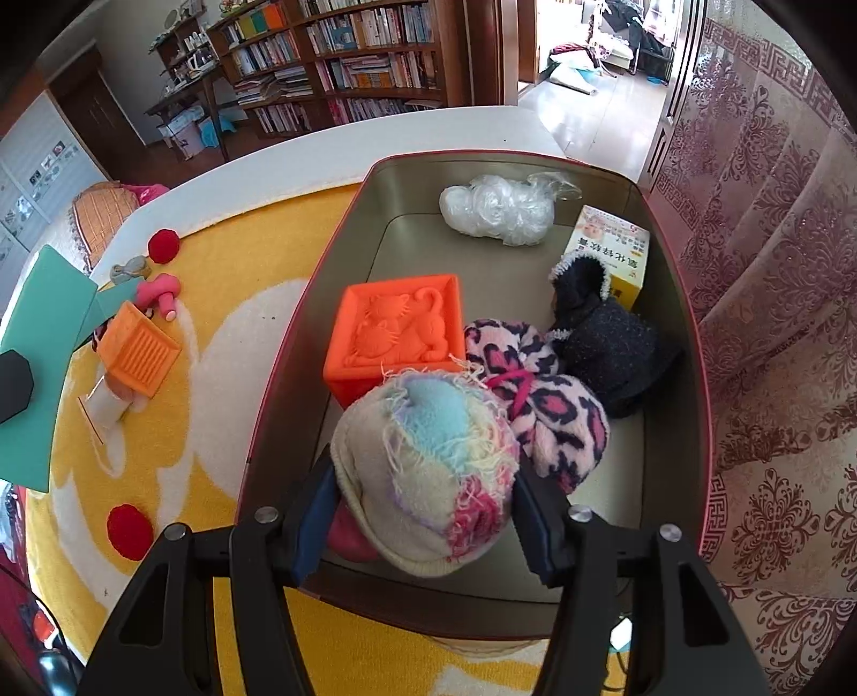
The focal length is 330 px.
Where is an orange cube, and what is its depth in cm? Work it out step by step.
Pixel: (406, 322)
Edges: (328, 348), (463, 331)
Size in the image = √((463 − 328)² + (348 − 331)²) = 136 px
Actual size ≈ 5.3 cm
Depth = focal length × actual size / size in the image = 330 × 5.3 / 136 = 12.9 cm
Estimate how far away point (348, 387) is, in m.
0.12
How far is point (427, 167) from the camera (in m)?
0.20
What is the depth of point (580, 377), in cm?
13.0
